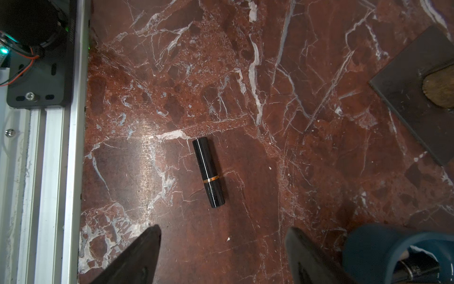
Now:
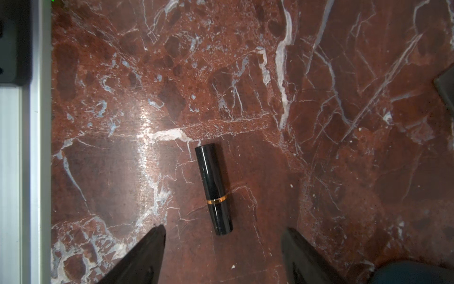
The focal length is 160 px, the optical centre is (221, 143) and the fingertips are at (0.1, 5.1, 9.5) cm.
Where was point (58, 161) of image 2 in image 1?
[89, 160]
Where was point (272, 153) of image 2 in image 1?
[253, 144]
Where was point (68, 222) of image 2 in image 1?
[94, 208]
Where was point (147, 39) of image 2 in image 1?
[155, 69]
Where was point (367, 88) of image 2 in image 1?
[319, 90]
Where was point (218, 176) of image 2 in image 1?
[210, 161]
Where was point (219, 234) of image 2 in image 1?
[215, 208]
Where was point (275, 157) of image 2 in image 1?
[254, 146]
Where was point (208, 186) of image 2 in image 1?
[204, 169]
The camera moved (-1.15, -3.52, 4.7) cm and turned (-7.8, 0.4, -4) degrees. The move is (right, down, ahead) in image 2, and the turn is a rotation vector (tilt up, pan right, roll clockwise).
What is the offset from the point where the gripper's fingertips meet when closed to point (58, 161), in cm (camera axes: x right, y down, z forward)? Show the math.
Same point in image 1: (89, 160)
Lens distortion: small
Without the rotation = (89, 160) rotated by (7.8, -0.4, 4) degrees = (87, 129)
Parallax in y = 129 − 161 = -32 px
Pixels from centre = 129 − 143 = -14 px
Depth = (focal length × move down − pixels from centre × move ahead) / parallax = (160 × (-3.52) − (-14) × 4.7) / (-32) = (-563.2 − (-65.8)) / (-32) = -497.4 / (-32) = 15.5 cm
Right of the camera = (x − centre x) × depth / focal length = (58 − 221) × 15.5 / 160 = -15.8 cm
Down from the camera = (y − centre y) × depth / focal length = (161 − 143) × 15.5 / 160 = 1.7 cm
From the fingertips = (right, down, depth) − fingertips = (-15.8, 1.7, 15.5) − (0.1, 5.1, 9.5) = (-15.9, -3.4, 6.0) cm
If I closed now, would that point be between the fingertips? no
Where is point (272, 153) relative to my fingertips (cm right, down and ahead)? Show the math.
Same point in image 1: (253, 144)
Lens distortion: small
Without the rotation = (253, 144) rotated by (7.8, -0.4, 4) degrees = (253, 124)
Parallax in y = 124 − 153 = -29 px
Pixels from centre = 124 − 143 = -19 px
Depth = (focal length × move down − pixels from centre × move ahead) / parallax = (160 × (-3.52) − (-19) × 4.7) / (-29) = (-563.2 − (-89.3)) / (-29) = -473.9 / (-29) = 16.3 cm
Right of the camera = (x − centre x) × depth / focal length = (272 − 221) × 16.3 / 160 = 5.2 cm
Down from the camera = (y − centre y) × depth / focal length = (153 − 143) × 16.3 / 160 = 1.0 cm
From the fingertips = (right, down, depth) − fingertips = (5.2, 1.0, 16.3) − (0.1, 5.1, 9.5) = (5.1, -4.1, 6.8) cm
If I closed now, would that point be between the fingertips? no
